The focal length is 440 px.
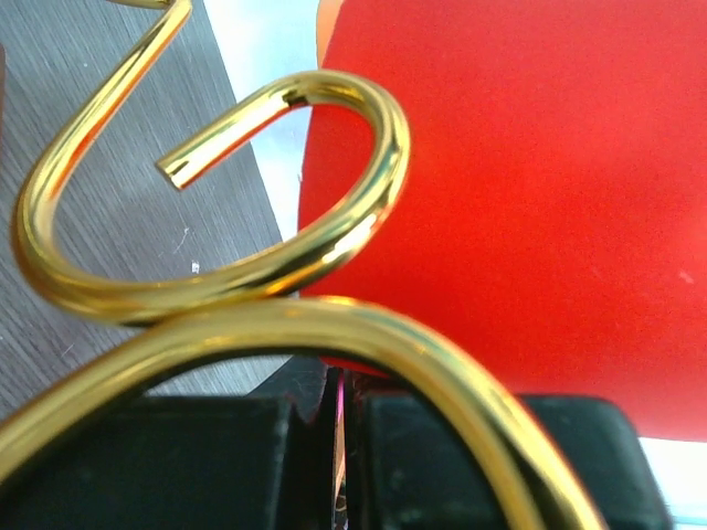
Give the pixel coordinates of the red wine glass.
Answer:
(530, 199)

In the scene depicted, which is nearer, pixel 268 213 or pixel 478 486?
pixel 478 486

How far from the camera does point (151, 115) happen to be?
0.659 ft

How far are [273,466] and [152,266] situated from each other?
0.181 metres

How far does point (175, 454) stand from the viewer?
0.104ft

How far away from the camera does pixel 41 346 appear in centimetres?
14.1

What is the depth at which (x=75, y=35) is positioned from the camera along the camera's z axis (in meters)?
0.163

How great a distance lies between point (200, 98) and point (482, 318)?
0.226m

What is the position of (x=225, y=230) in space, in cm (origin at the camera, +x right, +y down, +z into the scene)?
(-7.2, -2.4, 25.7)

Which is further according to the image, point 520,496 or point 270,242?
point 270,242

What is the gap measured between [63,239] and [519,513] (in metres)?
0.168

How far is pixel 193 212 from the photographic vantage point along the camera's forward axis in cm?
22.8

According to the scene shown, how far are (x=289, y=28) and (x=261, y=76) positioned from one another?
38mm

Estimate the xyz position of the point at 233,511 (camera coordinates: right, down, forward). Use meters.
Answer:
(-0.008, 0.017, 0.030)

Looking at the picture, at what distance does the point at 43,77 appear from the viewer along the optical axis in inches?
5.86

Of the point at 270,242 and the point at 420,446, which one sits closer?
the point at 420,446

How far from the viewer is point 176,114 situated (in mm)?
218

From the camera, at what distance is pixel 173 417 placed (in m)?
0.034
